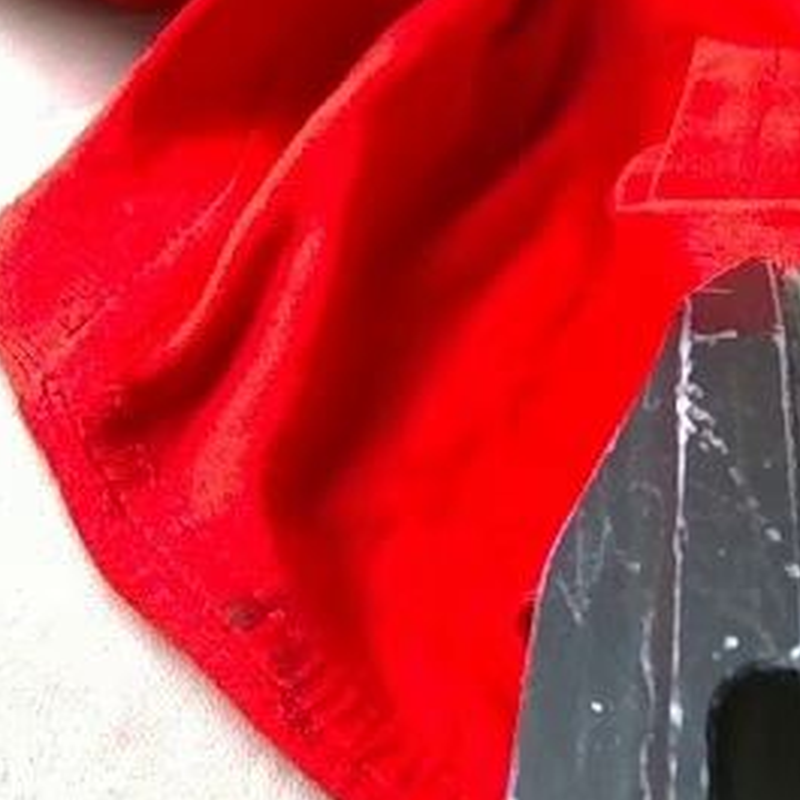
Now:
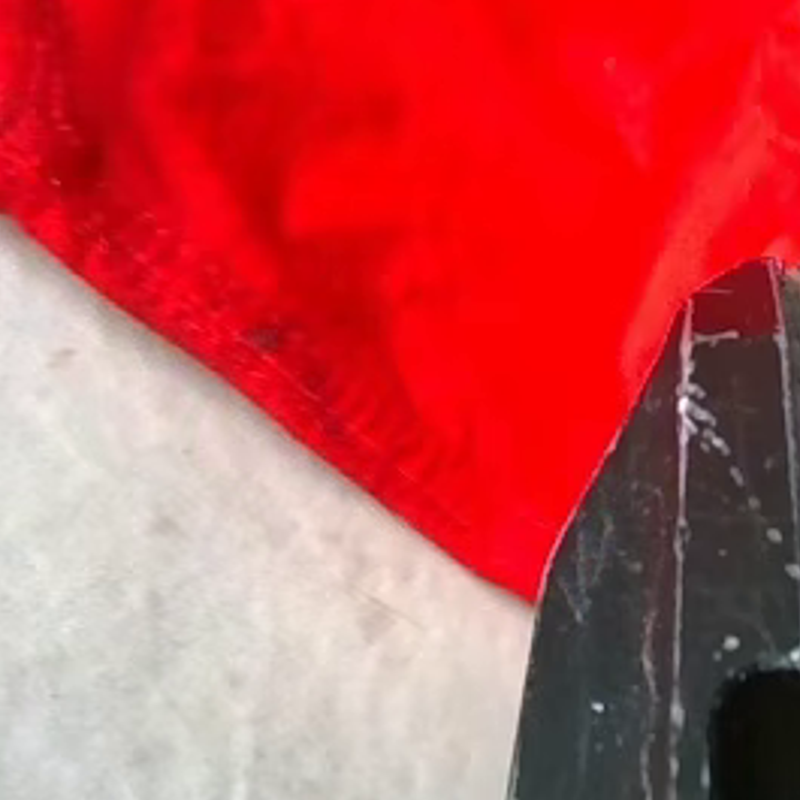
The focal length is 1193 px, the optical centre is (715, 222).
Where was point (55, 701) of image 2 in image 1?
out of view
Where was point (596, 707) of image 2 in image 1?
on the gripper
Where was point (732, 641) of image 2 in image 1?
on the gripper
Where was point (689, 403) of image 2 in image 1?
on the gripper
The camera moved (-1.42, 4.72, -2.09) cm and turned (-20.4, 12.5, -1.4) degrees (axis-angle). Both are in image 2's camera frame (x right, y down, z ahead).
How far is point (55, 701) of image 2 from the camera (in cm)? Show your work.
Same point in image 1: out of view, so can't triangulate
Estimated depth ~ 10.8 cm
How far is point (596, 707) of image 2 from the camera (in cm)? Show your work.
Same point in image 1: it moves with the camera, so can't triangulate
Estimated depth ~ 5.6 cm
